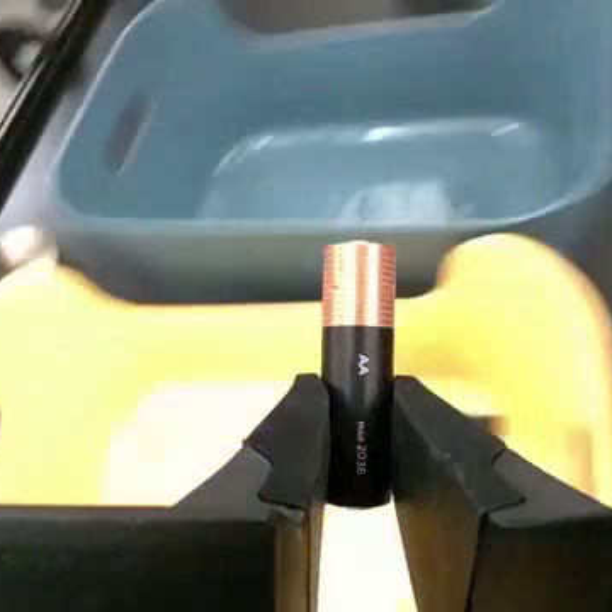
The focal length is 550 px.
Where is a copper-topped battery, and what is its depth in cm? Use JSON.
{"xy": [356, 383], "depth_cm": 9.9}
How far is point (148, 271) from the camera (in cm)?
30.7
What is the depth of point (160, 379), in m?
0.340
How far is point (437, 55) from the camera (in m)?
0.366
